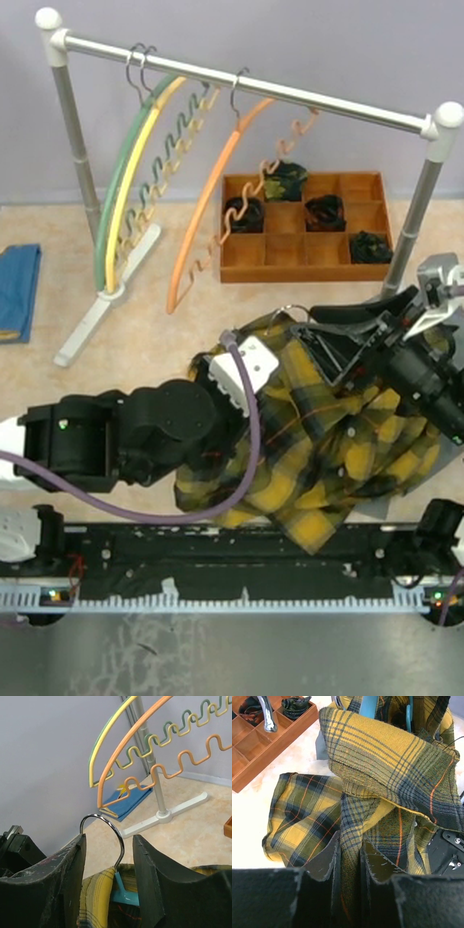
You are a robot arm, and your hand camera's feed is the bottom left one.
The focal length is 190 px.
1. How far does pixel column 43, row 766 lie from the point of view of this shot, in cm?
Approx. 74.7cm
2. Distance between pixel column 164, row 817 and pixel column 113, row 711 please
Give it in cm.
Approx. 53.5cm
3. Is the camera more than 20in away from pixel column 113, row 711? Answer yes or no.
Yes
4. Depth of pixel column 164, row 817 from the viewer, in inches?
Approx. 27.9in
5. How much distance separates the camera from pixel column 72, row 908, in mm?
Approx. 91mm
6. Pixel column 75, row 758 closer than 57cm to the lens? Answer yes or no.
No
